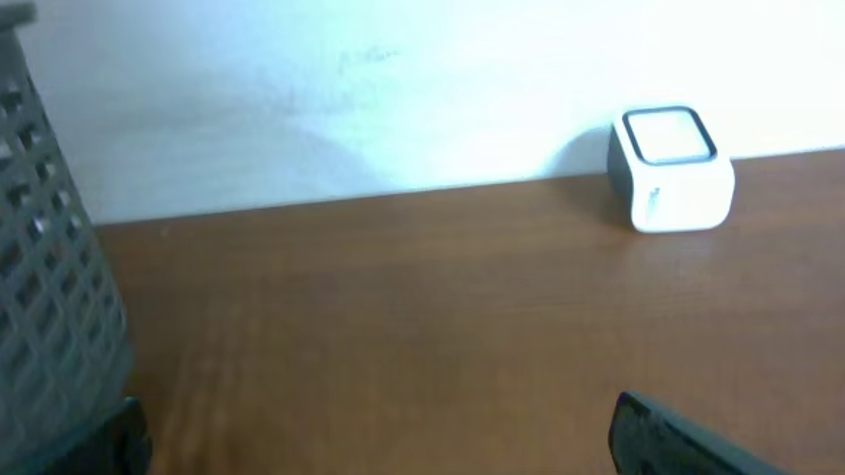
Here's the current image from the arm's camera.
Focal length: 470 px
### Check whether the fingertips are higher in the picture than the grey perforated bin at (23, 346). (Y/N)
N

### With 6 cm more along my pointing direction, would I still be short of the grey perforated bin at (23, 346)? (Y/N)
Y

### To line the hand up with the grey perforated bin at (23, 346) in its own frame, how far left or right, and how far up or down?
left: 20.8 cm / down: 9.4 cm

